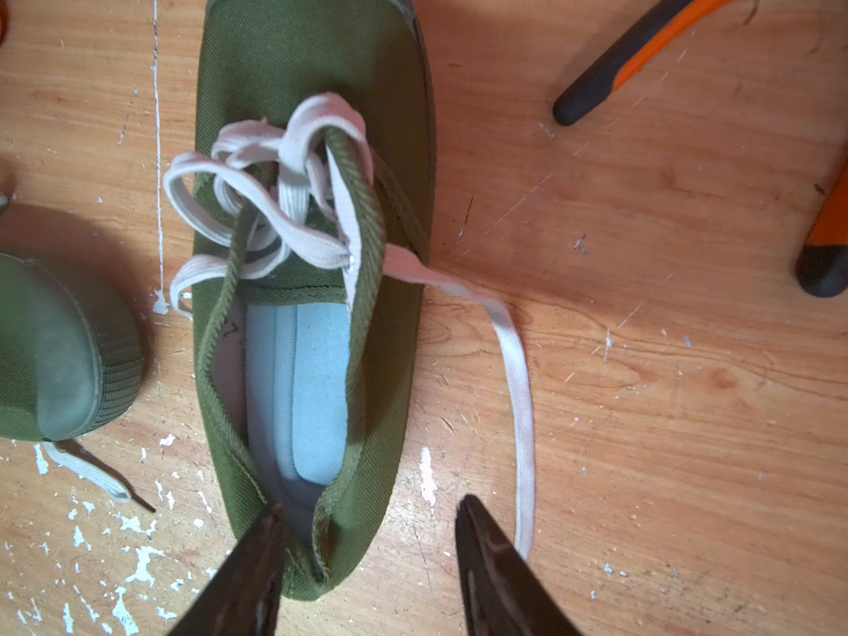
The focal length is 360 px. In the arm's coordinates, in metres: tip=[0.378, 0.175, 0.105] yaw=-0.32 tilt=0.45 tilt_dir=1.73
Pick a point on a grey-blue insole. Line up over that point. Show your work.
Grey-blue insole: pixel (297, 337)
Going straight down, the gripper lands at: (404, 437)
Offset right in the picture: about -0.052 m
Offset up in the picture: about 0.034 m
Picture right, in the arm's axes = (cos(yaw), sin(yaw)) = (cos(-0.32), sin(-0.32)) = (0.949, -0.315)
Picture up, in the arm's axes = (-sin(yaw), cos(yaw)) = (0.315, 0.949)
Move = offset right * picture right + offset up * picture up = -0.052 * (0.949, -0.315) + 0.034 * (0.315, 0.949) = (-0.039, 0.049) m
Goal = tip + move = (0.378, 0.175) + (-0.039, 0.049) = (0.339, 0.224) m
Distance to move = sqrt((-0.039)^2 + 0.049^2) = 0.063 m
Lined up already (within 0.02 m)? 0.063 >= 0.02, so no
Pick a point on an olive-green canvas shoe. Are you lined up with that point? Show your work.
Olive-green canvas shoe: pixel (311, 163)
Going straight down, the gripper lands at: (404, 437)
Offset right in the picture: about -0.018 m
Offset up in the picture: about 0.087 m
Picture right, in the arm's axes = (cos(yaw), sin(yaw)) = (cos(-0.32), sin(-0.32)) = (0.949, -0.315)
Picture up, in the arm's axes = (-sin(yaw), cos(yaw)) = (0.315, 0.949)
Move = offset right * picture right + offset up * picture up = -0.018 * (0.949, -0.315) + 0.087 * (0.315, 0.949) = (0.010, 0.088) m
Goal = tip + move = (0.378, 0.175) + (0.010, 0.088) = (0.388, 0.263) m
Distance to move = sqrt(0.010^2 + 0.088^2) = 0.089 m
Lined up (within 0.02 m)? 0.089 >= 0.02, so no
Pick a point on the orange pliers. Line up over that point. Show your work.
Orange pliers: pixel (657, 30)
Going straight down, the gripper lands at: (404, 437)
Offset right in the picture: about 0.090 m
Offset up in the picture: about 0.147 m
Picture right, in the arm's axes = (cos(yaw), sin(yaw)) = (cos(-0.32), sin(-0.32)) = (0.949, -0.315)
Picture up, in the arm's axes = (-sin(yaw), cos(yaw)) = (0.315, 0.949)
Move = offset right * picture right + offset up * picture up = 0.090 * (0.949, -0.315) + 0.147 * (0.315, 0.949) = (0.132, 0.111) m
Goal = tip + move = (0.378, 0.175) + (0.132, 0.111) = (0.510, 0.286) m
Distance to move = sqrt(0.132^2 + 0.111^2) = 0.172 m
Lined up already (within 0.02 m)? 0.172 >= 0.02, so no
